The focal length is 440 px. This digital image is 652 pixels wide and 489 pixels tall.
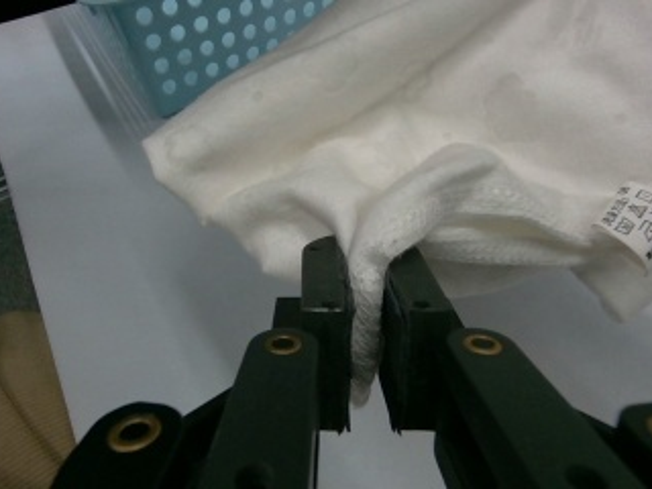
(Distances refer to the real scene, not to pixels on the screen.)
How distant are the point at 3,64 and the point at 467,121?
37.7 cm

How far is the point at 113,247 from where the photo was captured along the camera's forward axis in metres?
0.235

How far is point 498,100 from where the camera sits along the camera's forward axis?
4.63 inches

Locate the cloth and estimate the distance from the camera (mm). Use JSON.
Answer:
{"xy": [367, 296], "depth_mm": 91}

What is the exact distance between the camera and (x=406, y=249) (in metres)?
0.096

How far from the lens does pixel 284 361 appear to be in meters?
0.066

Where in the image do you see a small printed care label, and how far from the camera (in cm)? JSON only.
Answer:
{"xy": [640, 221], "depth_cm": 10.2}

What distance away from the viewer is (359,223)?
99 millimetres

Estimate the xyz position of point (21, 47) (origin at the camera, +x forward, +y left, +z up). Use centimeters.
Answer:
(35.1, 24.6, 15.9)

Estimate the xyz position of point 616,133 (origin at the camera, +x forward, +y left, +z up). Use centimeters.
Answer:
(11.0, -7.2, 2.8)

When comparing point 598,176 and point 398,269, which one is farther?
point 598,176

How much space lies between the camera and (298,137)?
0.400 ft

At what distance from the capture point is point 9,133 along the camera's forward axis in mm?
291

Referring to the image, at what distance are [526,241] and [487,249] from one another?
0.035 ft

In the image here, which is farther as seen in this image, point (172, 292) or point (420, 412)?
point (172, 292)

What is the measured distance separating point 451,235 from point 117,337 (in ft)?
0.551

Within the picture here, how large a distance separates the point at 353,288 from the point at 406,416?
0.087 feet

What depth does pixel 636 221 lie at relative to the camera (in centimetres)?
10.2

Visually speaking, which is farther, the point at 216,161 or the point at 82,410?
the point at 82,410
